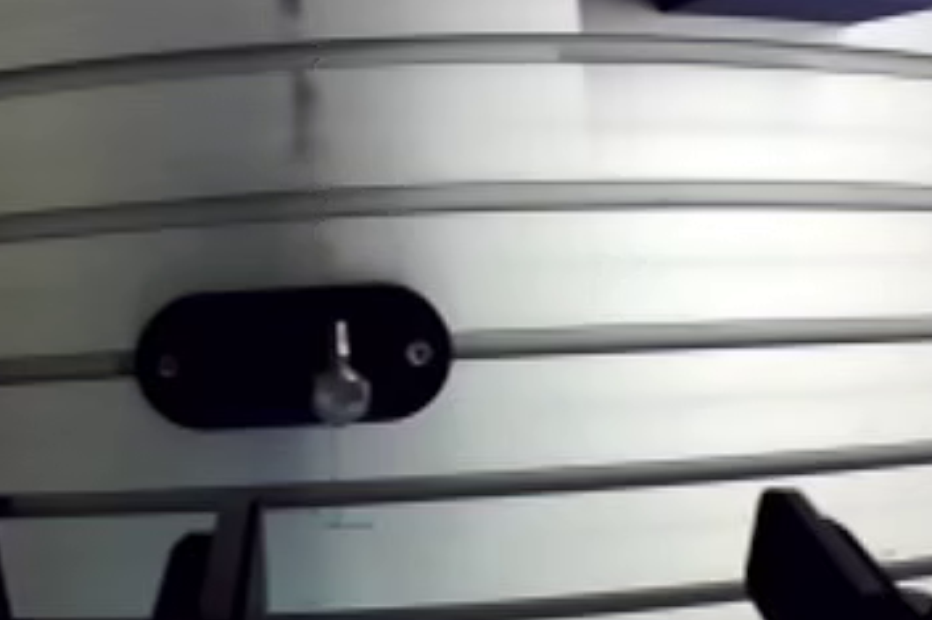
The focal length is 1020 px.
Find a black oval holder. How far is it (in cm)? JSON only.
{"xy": [249, 357], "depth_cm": 32.6}
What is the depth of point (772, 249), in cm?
33.2
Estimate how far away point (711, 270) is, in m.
0.334
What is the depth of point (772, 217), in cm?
32.9
